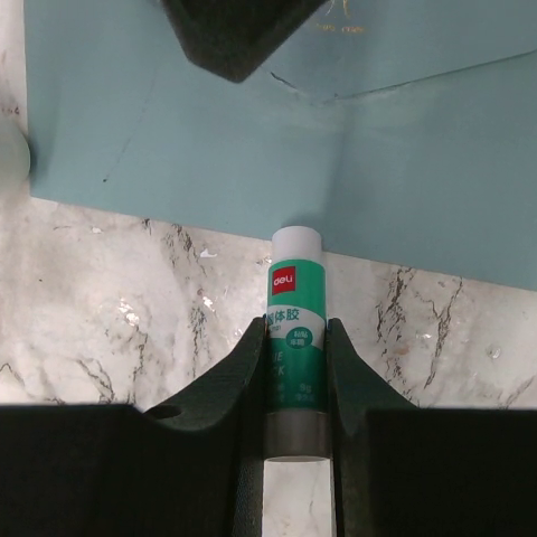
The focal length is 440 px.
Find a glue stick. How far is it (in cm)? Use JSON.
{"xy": [298, 424], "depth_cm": 11.6}
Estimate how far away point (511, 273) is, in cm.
15.7
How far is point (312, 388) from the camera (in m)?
0.122
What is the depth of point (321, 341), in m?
0.133
